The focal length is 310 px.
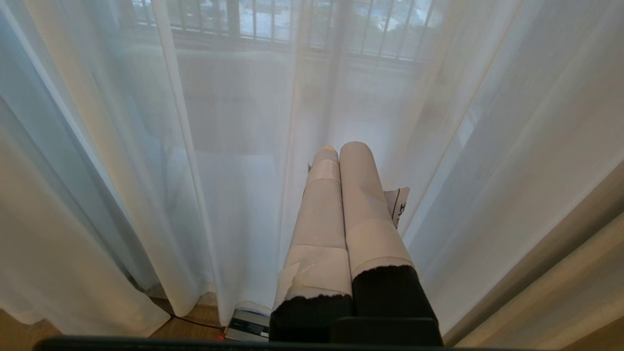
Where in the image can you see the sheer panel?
[234,170]

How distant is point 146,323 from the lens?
3.416 feet

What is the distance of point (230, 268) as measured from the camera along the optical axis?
0.889m

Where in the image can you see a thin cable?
(189,321)

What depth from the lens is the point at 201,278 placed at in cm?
105.1

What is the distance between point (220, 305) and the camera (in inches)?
37.20
